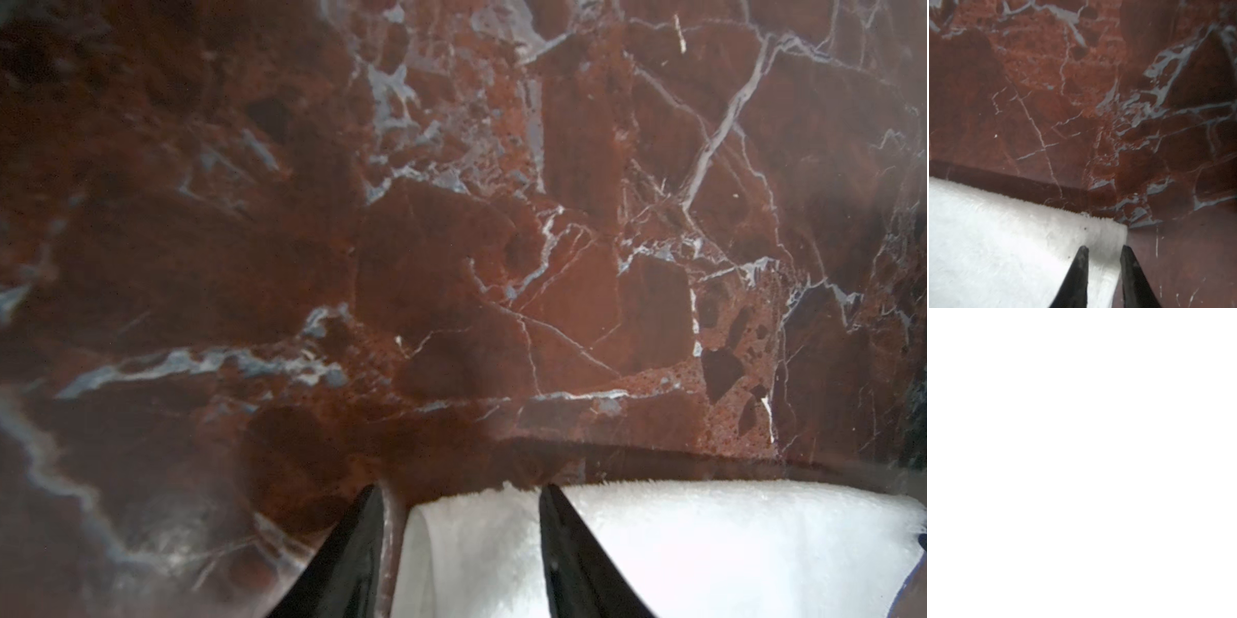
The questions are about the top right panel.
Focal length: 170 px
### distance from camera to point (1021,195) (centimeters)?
11.9 cm.

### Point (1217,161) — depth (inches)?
3.8 in.

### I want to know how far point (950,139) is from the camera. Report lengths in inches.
4.8 in.

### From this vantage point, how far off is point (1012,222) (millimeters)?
114 mm.

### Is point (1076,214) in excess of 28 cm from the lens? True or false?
False.

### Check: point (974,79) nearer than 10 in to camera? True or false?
True.

